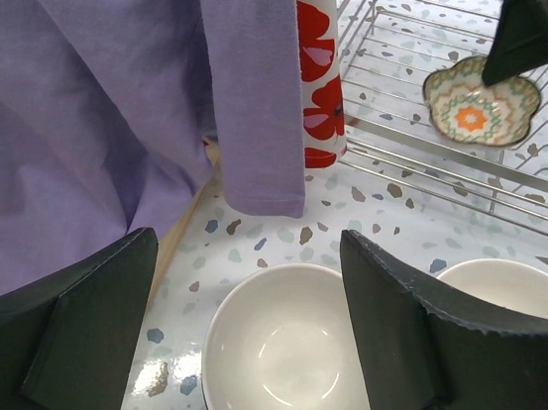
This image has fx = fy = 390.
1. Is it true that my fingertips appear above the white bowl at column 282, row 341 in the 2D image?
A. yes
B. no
A
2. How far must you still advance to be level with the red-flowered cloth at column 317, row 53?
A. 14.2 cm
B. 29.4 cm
A
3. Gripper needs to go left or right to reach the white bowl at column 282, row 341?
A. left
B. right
B
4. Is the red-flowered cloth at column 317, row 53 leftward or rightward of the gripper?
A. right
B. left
A
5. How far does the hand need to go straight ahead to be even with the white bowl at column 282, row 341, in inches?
0.6 in.
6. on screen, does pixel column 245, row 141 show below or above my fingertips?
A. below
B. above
B
